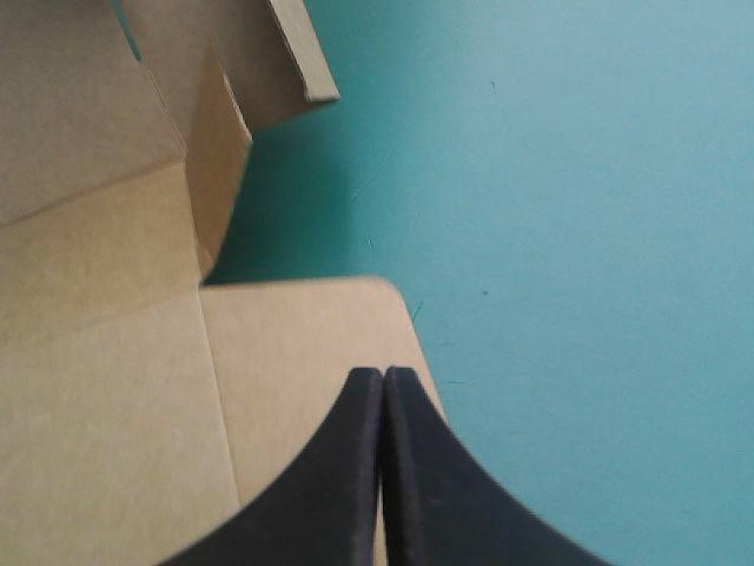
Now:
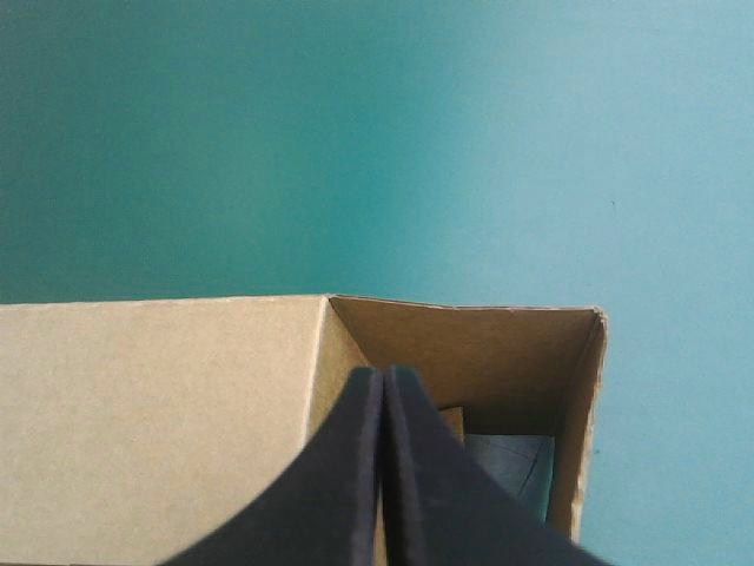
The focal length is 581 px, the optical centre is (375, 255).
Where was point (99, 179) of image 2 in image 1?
out of view
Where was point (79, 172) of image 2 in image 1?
out of view
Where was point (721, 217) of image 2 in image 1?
[600, 87]
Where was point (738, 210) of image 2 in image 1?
[615, 81]
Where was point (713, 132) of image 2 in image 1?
[587, 24]
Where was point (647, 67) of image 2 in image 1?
out of view
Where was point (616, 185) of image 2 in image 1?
[499, 68]
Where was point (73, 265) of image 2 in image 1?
out of view
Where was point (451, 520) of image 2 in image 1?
on the gripper
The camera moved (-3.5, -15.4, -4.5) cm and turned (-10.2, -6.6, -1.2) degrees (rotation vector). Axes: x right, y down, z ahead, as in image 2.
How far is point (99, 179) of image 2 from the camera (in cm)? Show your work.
Match in image 1: out of view, so can't triangulate
Depth by eye ~ 50.3 cm
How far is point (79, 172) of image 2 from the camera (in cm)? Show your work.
Match in image 1: out of view, so can't triangulate
Depth by eye ~ 50.9 cm
